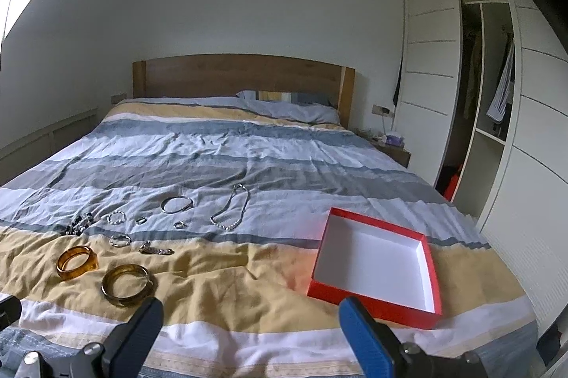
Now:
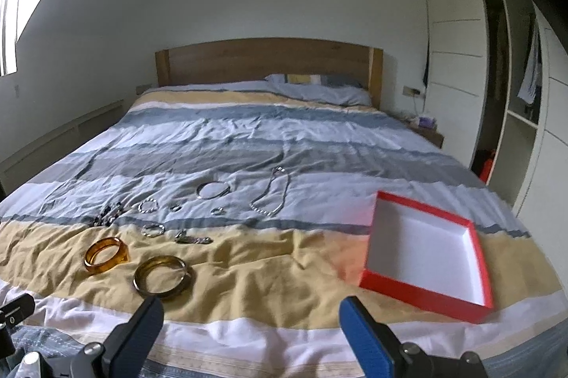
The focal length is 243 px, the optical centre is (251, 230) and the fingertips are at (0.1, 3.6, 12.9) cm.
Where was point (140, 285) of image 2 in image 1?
[107, 290]
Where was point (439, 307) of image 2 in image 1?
[388, 315]
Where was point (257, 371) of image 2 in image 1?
[210, 369]
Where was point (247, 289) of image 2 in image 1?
[203, 296]
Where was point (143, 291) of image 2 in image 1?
[110, 296]
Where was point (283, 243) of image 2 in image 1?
[238, 256]
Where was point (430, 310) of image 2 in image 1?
[378, 317]
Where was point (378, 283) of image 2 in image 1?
[325, 292]
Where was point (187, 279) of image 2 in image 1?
[149, 286]
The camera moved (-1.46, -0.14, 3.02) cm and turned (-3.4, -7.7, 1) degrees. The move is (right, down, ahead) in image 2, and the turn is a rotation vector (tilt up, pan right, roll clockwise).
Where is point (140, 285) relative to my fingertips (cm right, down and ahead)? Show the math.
In image 1: (107, 290)
Lens distortion: too large to triangulate
Estimated depth ≈ 27.9 cm
Right of the camera ≈ -14.0 cm
Down from the camera ≈ 6.9 cm
From the fingertips = (right, down, depth) − fingertips = (-14.0, 6.9, 27.9) − (0.1, 3.6, 12.9) = (-14.1, 3.3, 15.0) cm
Between the fingers? no
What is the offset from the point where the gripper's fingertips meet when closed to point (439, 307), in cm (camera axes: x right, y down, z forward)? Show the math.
In image 1: (388, 315)
Lens distortion: too large to triangulate
Estimated depth ≈ 22.4 cm
Right of the camera ≈ 23.6 cm
Down from the camera ≈ 9.6 cm
From the fingertips = (right, down, depth) − fingertips = (23.6, 9.6, 22.4) − (0.1, 3.6, 12.9) = (23.5, 6.0, 9.5) cm
Between the fingers? no
